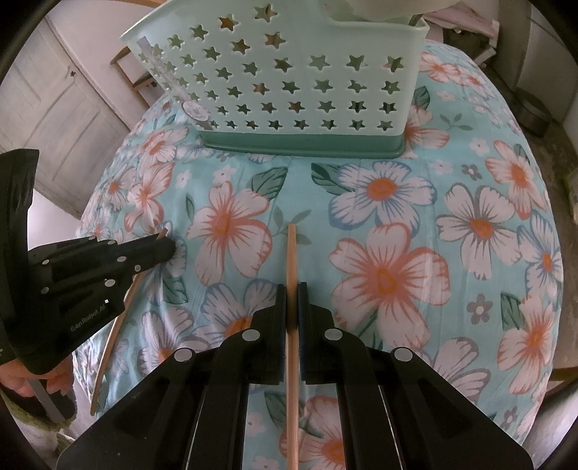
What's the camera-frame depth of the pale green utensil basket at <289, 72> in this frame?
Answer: Roughly 9.2 centimeters from the viewpoint.
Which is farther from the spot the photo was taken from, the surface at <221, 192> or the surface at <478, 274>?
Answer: The surface at <221, 192> lies farther out.
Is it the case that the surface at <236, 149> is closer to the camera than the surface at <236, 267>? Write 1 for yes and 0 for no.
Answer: 0
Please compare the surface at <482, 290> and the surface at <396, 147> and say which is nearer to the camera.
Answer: The surface at <482, 290> is in front.
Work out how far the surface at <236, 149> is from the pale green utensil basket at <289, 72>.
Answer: ~8.5 centimeters
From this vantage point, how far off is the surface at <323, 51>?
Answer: 7.6 centimeters or so.
